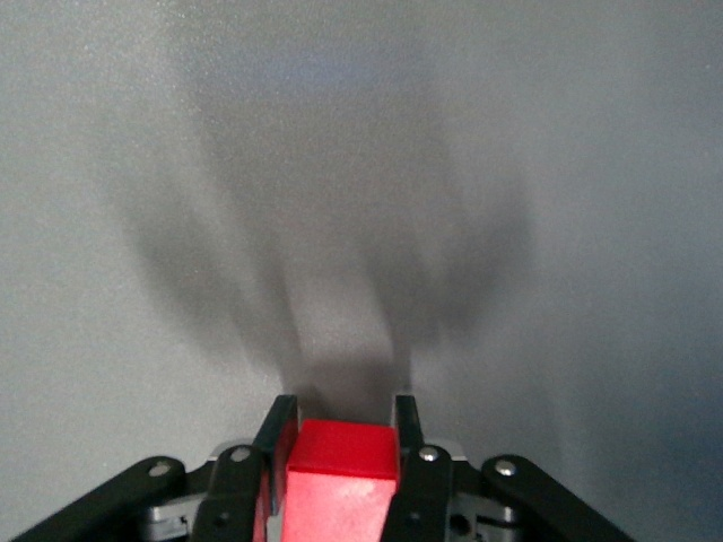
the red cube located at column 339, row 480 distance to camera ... 135 mm
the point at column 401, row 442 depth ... 126 mm
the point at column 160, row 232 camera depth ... 153 mm
